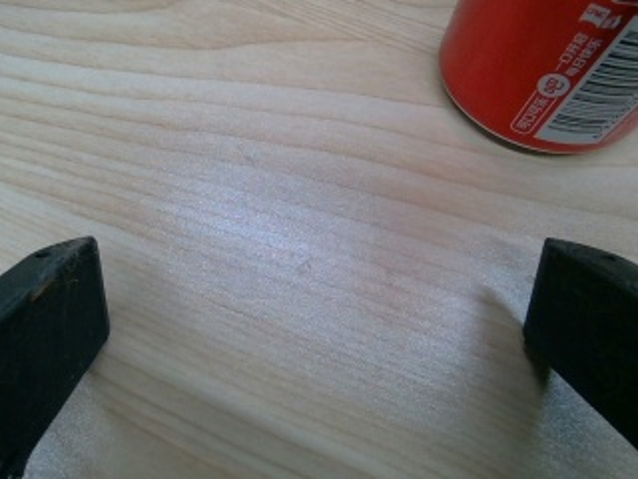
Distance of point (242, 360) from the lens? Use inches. 3.6
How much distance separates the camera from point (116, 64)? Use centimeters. 12.4
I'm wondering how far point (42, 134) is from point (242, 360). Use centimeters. 8.3
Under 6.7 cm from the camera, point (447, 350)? no
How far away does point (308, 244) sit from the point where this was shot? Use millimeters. 105
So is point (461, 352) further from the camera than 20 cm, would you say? no
